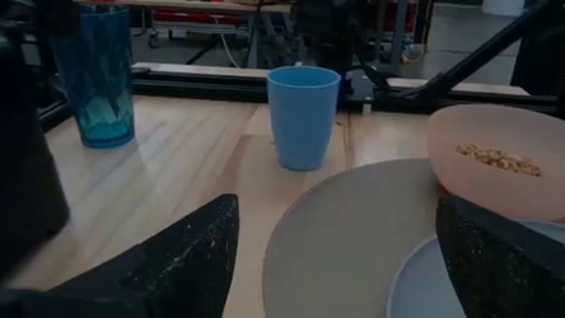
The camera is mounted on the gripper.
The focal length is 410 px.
Looking at the surface at (491, 201) and the surface at (34, 285), the camera sits closer to the surface at (34, 285).
In this image, the surface at (244, 275) is behind the surface at (502, 263) by roughly 24 cm.
The range from the camera to the surface at (522, 213) is 35 cm.
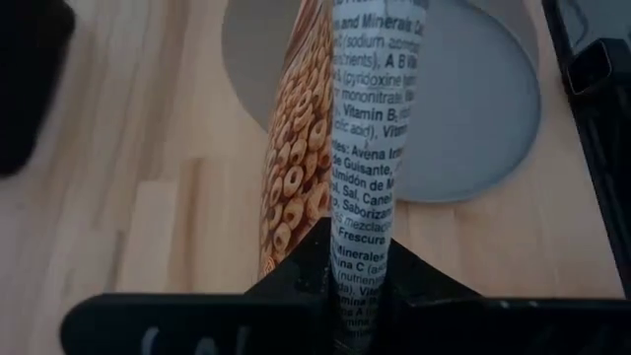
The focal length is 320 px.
The range from the camera to the surface at (583, 116) is 35 cm.
